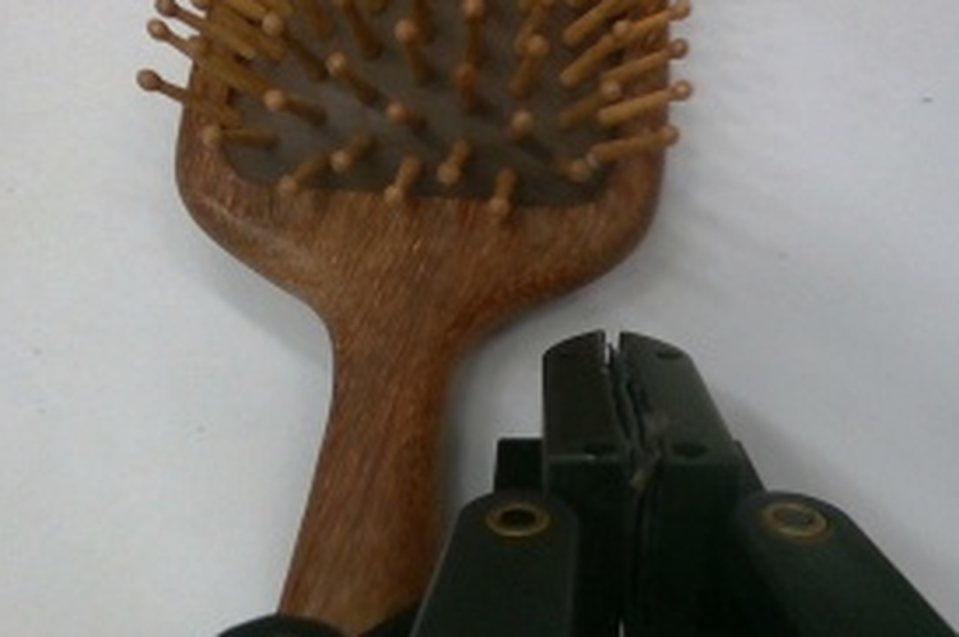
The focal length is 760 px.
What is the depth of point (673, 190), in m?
0.142
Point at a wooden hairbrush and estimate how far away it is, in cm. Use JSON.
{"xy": [428, 92], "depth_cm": 12.6}
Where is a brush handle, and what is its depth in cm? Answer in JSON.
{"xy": [372, 516], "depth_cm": 10.6}
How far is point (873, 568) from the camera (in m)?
0.064
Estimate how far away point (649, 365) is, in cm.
9.1
